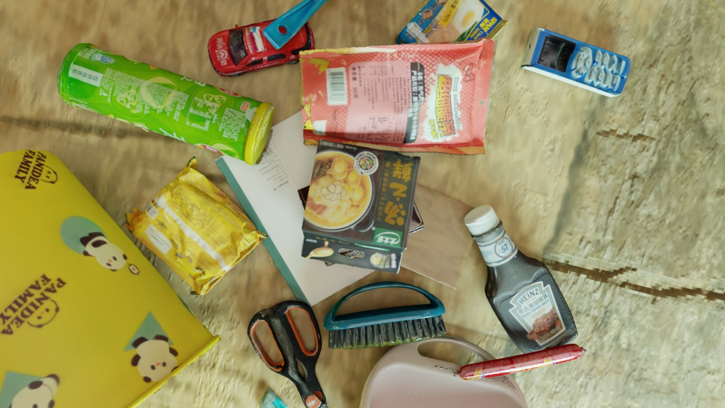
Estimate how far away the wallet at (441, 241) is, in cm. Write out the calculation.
Endpoints: (451, 197), (421, 274)
Physical span ≈ 9.8 cm
Span in the image = √((451 − 421)² + (274 − 197)²) = 83 px
Focal length ≈ 520 px
Distance from the camera = focal length × physical span / span in the image = 520 × 9.8 / 83 = 61.4 cm
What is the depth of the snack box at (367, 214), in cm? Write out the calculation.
Endpoints: (370, 148), (351, 266)
Physical span ≈ 13.0 cm
Span in the image = √((370 − 351)² + (266 − 148)²) = 120 px
Distance from the camera = focal length × physical span / span in the image = 520 × 13.0 / 120 = 56.3 cm
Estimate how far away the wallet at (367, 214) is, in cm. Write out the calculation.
Endpoints: (368, 148), (350, 265)
Physical span ≈ 13.6 cm
Span in the image = √((368 − 350)² + (265 − 148)²) = 118 px
Distance from the camera = focal length × physical span / span in the image = 520 × 13.6 / 118 = 59.9 cm
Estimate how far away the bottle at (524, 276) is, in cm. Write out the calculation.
Endpoints: (477, 207), (553, 346)
Physical span ≈ 18.7 cm
Span in the image = √((553 − 477)² + (346 − 207)²) = 158 px
Distance from the camera = focal length × physical span / span in the image = 520 × 18.7 / 158 = 61.5 cm
